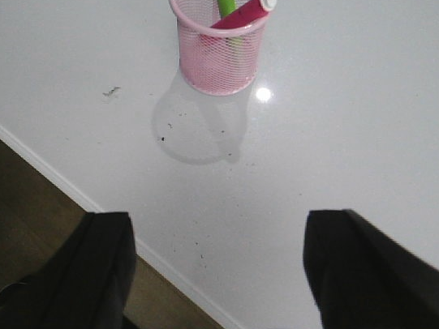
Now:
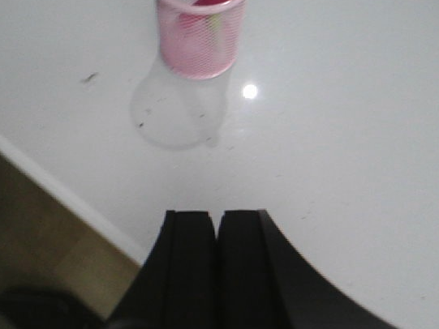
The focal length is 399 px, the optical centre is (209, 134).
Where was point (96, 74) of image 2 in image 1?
[118, 88]
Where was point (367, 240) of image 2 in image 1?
hidden
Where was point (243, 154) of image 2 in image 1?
[262, 170]
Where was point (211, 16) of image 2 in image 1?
[232, 38]
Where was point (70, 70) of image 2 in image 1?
[93, 84]
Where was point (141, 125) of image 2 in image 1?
[163, 138]
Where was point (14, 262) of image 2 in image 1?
[32, 252]
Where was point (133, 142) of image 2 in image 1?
[155, 156]
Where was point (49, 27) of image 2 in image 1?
[73, 40]
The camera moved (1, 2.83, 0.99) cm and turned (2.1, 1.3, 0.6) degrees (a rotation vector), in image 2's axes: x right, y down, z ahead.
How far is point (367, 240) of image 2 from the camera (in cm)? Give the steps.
In image 1: hidden, so can't triangulate
Depth by eye ≈ 33.3 cm
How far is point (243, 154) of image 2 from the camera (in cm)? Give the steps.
In image 1: (262, 170)
Lens distortion: small
With the camera's turn undone = (262, 170) rotated by (-2.1, -1.3, -0.6) degrees = (253, 184)
Shift in y = 184 - 154 = 30 px
Pixels from centre = 184 - 134 = 50 px
Depth = (focal length × move down - pixels from centre × move ahead) / shift = (399 × 2.83 - 50 × 0.99) / 30 = (1129.17 - 49.5) / 30 = 1079.67 / 30 = 36.0 cm
